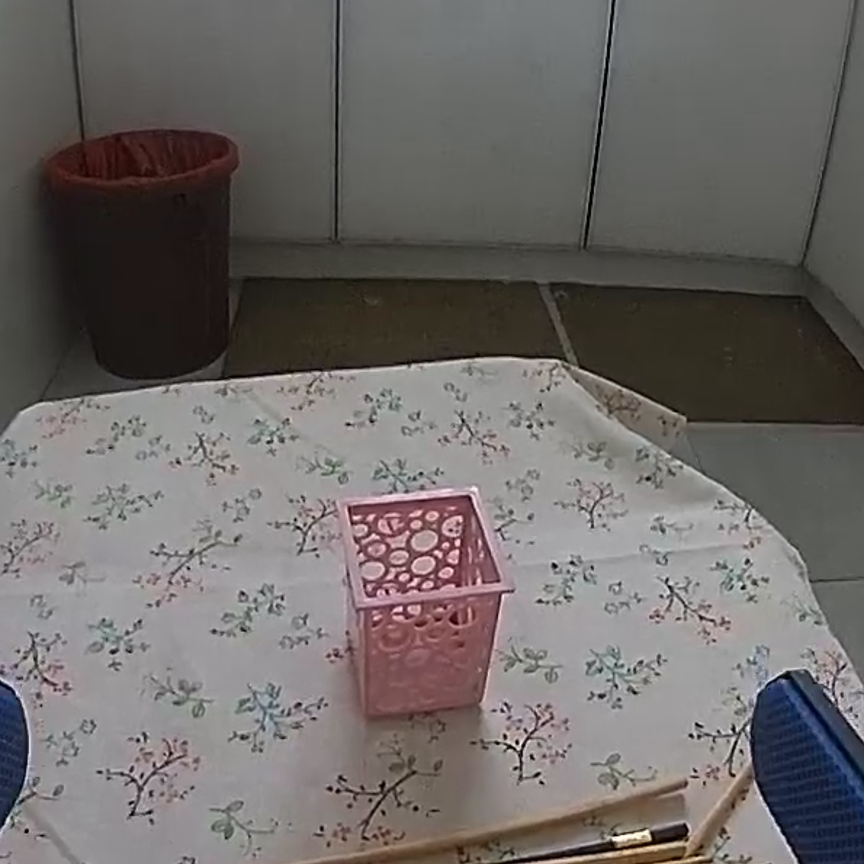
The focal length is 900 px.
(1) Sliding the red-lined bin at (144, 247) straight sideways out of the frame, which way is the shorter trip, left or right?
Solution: left
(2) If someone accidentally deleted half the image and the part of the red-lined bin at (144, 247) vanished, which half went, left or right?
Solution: left
